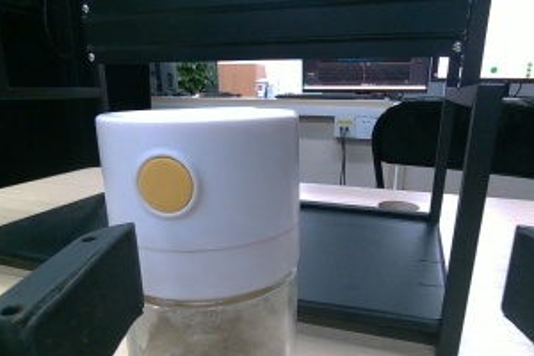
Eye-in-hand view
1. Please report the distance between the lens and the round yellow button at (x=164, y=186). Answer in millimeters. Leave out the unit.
89
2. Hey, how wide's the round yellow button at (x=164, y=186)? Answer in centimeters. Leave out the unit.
1.4
